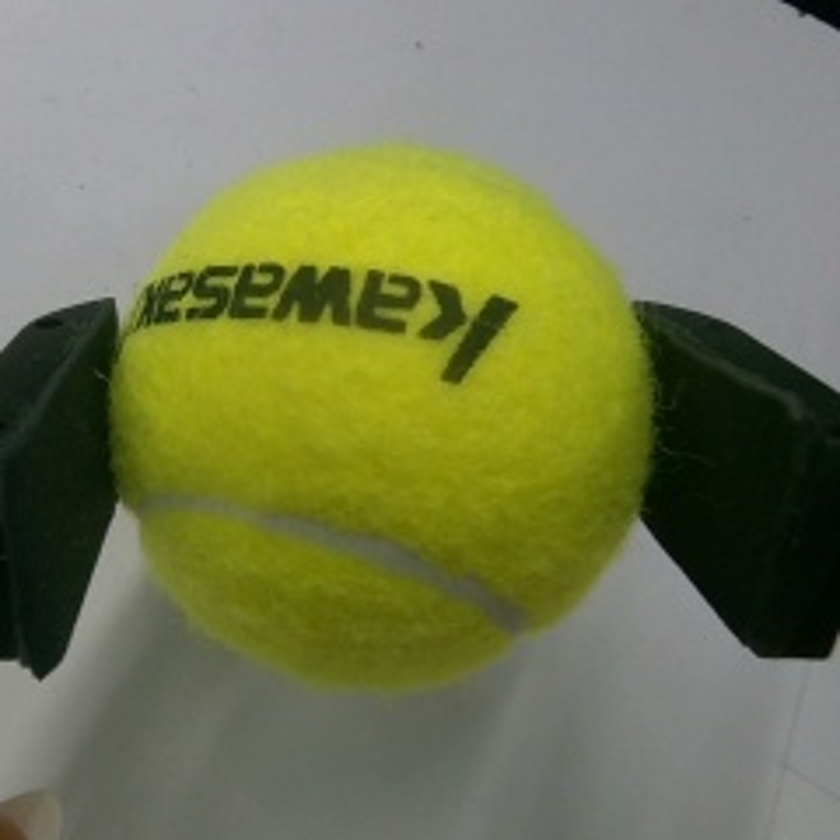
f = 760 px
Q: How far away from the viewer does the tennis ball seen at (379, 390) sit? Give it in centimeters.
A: Along the camera's viewing axis, the tennis ball seen at (379, 390) is 7.7 cm out.
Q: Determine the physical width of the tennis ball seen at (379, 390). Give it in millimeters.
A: The breadth of the tennis ball seen at (379, 390) is about 64 mm.
